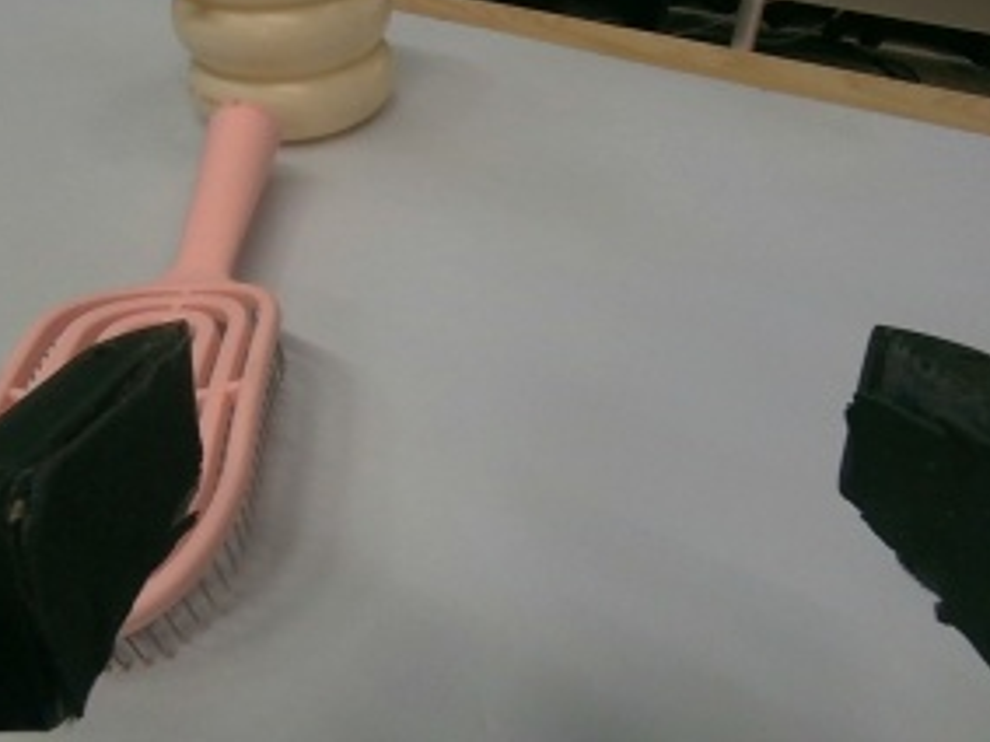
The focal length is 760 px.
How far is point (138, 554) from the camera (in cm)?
7.7
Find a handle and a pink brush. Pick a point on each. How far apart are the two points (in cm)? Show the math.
Handle: at (239, 148), depth: about 29.8 cm
Pink brush: at (229, 313), depth: about 22.8 cm
Offset across the image: about 6.7 cm
Depth offset = 29.8 - 22.8 = 7.0 cm
Straight-line distance = sqrt(offset across the image^2 + depth offset^2) = sqrt(6.7^2 + 7.0^2) = 9.7 cm
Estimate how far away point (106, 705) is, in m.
0.17
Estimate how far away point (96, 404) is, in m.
0.07
